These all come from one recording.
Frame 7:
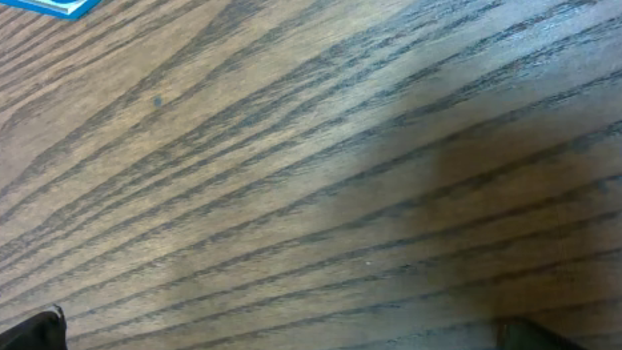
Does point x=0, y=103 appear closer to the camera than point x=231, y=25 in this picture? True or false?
False
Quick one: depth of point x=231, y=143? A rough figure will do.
Around 12 cm
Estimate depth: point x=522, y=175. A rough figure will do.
Around 9 cm
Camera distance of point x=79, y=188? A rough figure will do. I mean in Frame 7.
Around 15 cm
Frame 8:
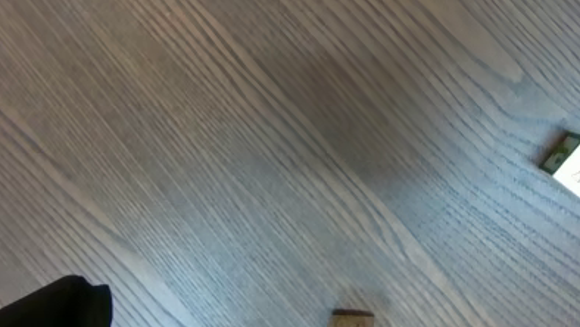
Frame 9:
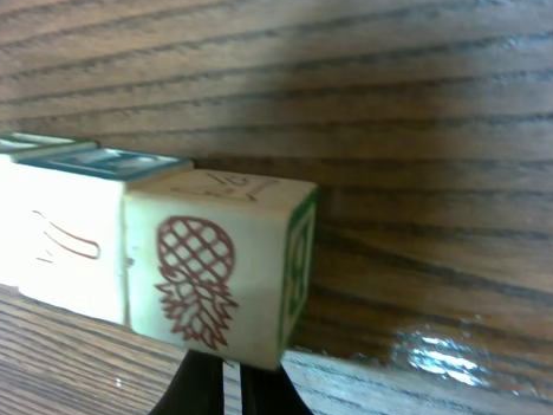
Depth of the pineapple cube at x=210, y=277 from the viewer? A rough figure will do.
Around 7 cm
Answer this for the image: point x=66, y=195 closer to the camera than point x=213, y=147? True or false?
True
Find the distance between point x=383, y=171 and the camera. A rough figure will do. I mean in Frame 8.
Around 31 cm
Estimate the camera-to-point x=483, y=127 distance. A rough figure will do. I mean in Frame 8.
Around 29 cm
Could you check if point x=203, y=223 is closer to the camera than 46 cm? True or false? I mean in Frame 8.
True
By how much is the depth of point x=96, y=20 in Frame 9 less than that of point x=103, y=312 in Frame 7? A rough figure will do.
6 cm
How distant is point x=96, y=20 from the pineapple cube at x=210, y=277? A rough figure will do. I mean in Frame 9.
Around 7 cm
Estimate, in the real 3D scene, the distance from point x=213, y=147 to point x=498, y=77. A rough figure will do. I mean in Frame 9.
Around 6 cm
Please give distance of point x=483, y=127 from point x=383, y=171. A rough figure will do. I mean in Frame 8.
Around 7 cm
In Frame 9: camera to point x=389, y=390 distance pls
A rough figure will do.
Around 10 cm
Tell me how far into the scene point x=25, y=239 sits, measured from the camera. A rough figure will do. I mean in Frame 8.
Around 38 cm
